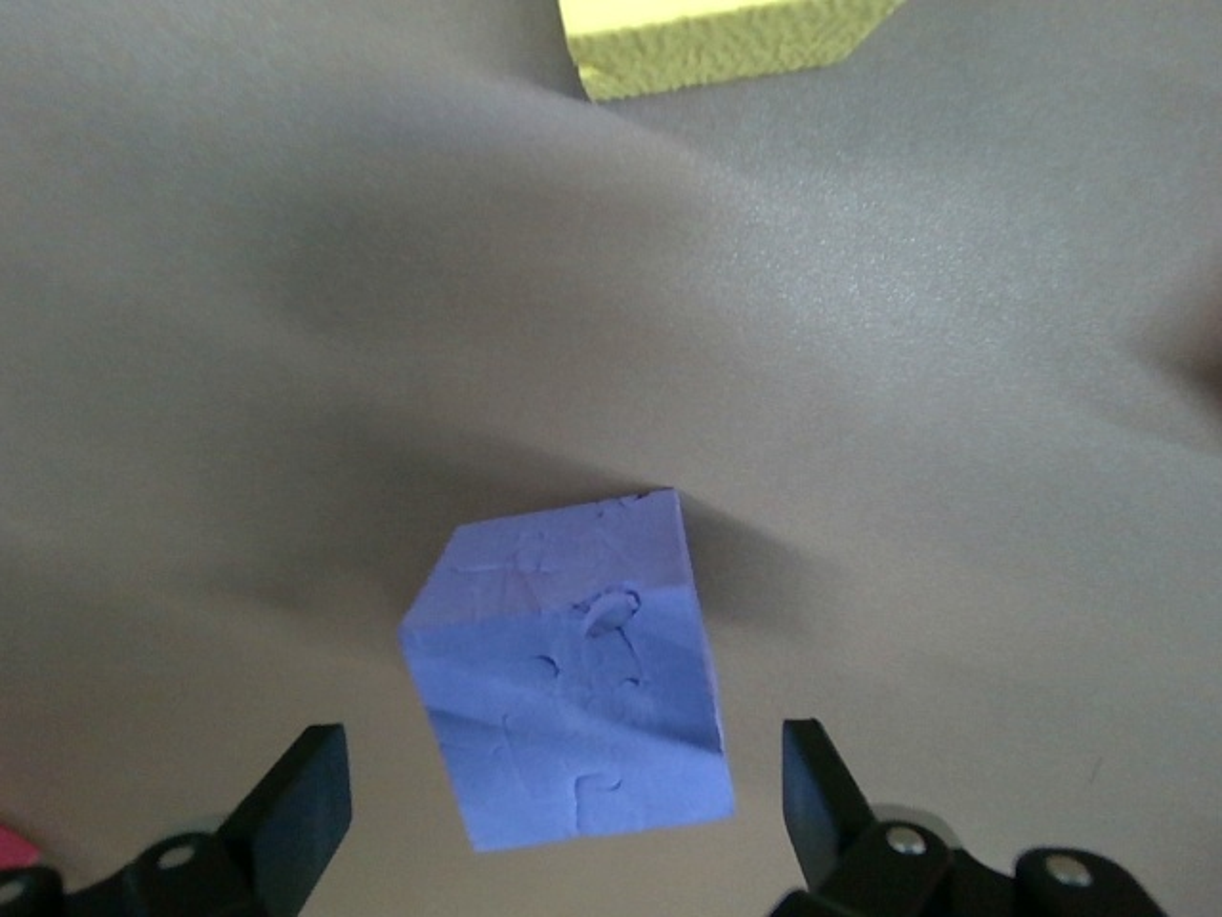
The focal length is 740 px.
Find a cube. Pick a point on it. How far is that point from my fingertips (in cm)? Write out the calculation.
Where the fingertips would meet: at (566, 730), depth ≈ 16.4 cm
Cube: at (573, 688), depth ≈ 15.3 cm
Ahead = object depth − fingertip depth = 15.3 − 16.4 = -1.1 cm
Right of the fingertips ≈ 0.2 cm
Down from the fingertips ≈ -1.3 cm
Distance = √(ahead² + right² + down²) = √((-1.1)² + 0.2² + (-1.3)²) = 1.7 cm
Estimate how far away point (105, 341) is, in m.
0.20
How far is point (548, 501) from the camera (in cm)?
20.4
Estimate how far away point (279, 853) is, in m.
0.12
